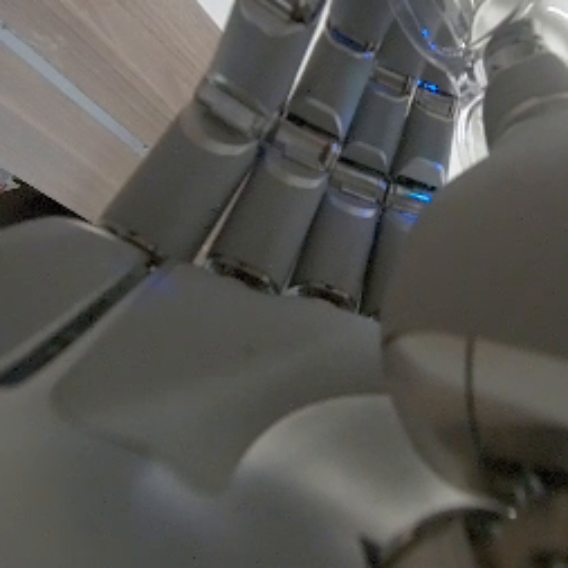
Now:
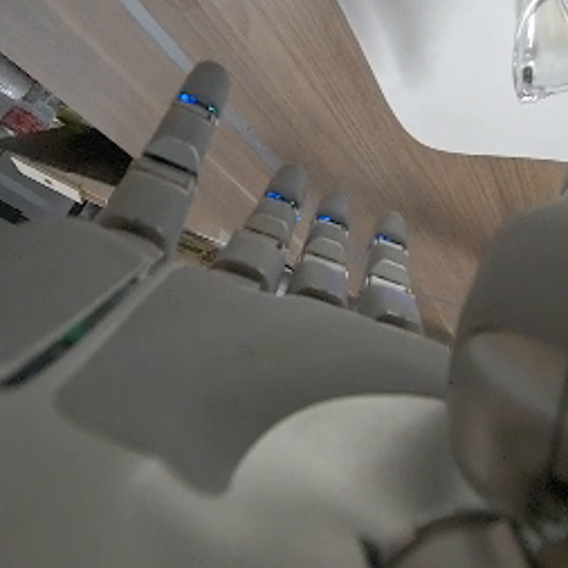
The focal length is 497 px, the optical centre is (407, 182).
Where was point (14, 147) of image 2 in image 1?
out of view
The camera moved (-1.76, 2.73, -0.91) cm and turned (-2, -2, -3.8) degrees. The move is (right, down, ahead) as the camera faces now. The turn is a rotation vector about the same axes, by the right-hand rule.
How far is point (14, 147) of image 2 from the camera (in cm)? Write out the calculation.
In image 1: out of view, so can't triangulate
Estimated depth: about 78.0 cm
